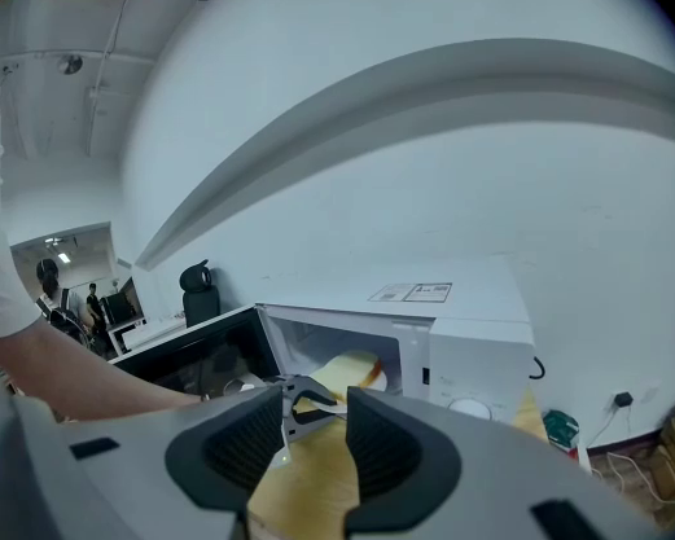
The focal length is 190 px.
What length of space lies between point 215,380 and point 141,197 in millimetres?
1989

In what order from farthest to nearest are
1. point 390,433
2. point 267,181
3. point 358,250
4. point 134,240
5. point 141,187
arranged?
point 134,240
point 141,187
point 267,181
point 358,250
point 390,433

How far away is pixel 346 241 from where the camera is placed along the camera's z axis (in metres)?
0.684

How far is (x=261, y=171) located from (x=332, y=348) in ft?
2.563

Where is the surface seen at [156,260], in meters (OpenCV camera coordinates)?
(-2.071, -0.161, 1.698)

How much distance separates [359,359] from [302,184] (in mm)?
633

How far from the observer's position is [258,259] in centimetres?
90.1

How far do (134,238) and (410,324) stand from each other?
111.32 inches

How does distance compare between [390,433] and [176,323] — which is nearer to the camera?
[390,433]

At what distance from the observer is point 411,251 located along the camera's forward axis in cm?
59.7

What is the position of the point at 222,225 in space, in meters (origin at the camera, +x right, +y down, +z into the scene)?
(-0.642, -0.263, 0.982)

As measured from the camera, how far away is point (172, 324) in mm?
1253

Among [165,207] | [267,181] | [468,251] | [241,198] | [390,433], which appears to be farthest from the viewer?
[165,207]

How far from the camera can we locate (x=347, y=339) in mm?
535

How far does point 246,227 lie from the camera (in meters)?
0.892

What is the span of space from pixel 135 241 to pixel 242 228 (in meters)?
1.945

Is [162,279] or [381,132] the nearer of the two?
[381,132]

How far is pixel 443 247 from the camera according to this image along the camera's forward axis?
0.553 m

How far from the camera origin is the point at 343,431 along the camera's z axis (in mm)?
296

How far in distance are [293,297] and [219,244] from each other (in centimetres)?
92.6

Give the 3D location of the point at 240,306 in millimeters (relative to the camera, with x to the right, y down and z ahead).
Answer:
(-581, 212, 1062)

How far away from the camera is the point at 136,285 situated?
186.5 cm

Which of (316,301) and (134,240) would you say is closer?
(316,301)
